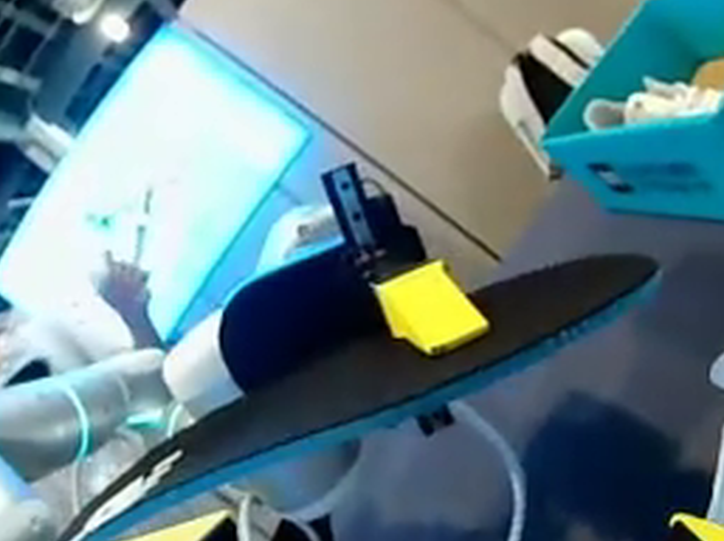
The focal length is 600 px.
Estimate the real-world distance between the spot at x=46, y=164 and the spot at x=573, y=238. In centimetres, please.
about 611.3 centimetres
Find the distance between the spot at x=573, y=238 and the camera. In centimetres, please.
about 81.4 centimetres
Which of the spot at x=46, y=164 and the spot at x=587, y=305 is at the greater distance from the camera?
the spot at x=46, y=164
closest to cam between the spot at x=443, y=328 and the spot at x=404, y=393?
the spot at x=404, y=393
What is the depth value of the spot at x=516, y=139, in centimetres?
about 208.5 centimetres
